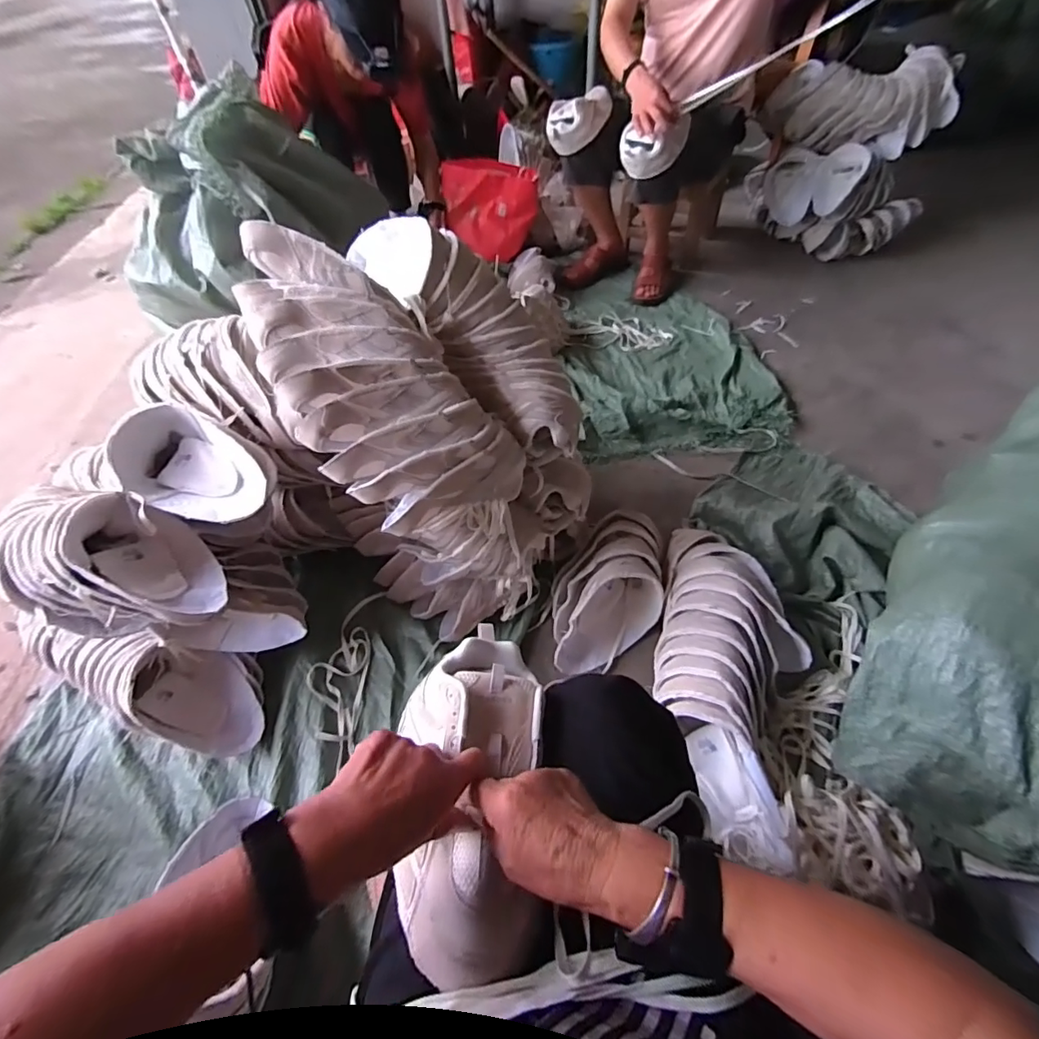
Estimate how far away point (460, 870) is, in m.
0.403
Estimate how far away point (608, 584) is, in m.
0.855
